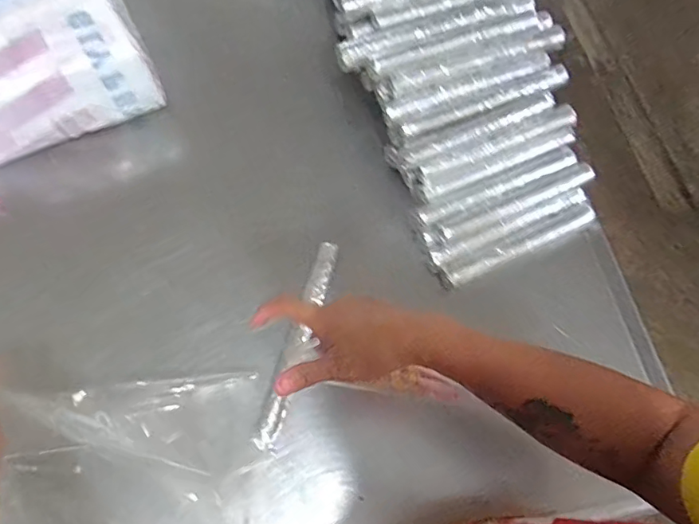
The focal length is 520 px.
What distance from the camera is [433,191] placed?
2.041 feet

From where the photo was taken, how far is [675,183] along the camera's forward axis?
1675 mm

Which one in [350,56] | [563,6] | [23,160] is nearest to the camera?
[350,56]

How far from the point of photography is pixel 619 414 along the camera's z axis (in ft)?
1.24

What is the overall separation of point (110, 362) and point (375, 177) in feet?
1.30

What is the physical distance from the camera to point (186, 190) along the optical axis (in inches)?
27.75

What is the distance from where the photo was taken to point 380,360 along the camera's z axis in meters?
0.42

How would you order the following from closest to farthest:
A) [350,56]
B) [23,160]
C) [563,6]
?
[350,56] → [23,160] → [563,6]

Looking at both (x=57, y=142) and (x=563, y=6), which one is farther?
(x=563, y=6)

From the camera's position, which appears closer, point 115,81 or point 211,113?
point 115,81

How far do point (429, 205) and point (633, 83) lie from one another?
1.49m

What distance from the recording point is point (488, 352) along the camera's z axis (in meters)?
0.41

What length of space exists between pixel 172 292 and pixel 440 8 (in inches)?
18.87

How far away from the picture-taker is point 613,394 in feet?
1.28

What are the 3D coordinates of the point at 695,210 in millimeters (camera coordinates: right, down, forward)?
(1073, -159, 1601)

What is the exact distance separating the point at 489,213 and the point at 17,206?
0.60 metres

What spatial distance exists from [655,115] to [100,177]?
173.9 centimetres

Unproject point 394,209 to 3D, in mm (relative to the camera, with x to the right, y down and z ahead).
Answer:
(57, -67, 662)

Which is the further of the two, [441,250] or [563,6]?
[563,6]

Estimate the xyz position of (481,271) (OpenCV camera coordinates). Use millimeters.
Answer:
(156, 12, 614)

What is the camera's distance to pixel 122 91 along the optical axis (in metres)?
0.65

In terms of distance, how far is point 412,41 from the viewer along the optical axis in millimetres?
600

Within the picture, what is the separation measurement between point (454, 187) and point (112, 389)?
0.44 metres
